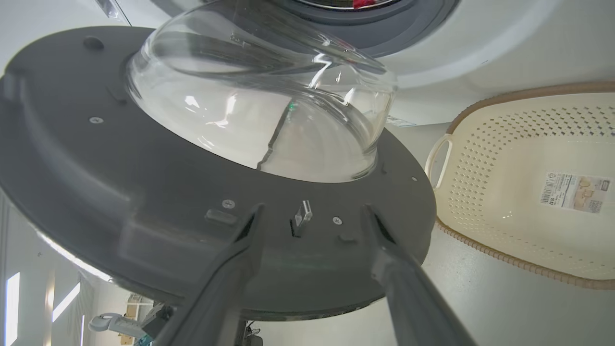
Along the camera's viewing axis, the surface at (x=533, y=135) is 15.0 inches out.
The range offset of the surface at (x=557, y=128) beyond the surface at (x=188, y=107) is 7.2 inches.
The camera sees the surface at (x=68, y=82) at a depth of 6.2 inches.
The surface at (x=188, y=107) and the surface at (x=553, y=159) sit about 22.5 inches from each other.
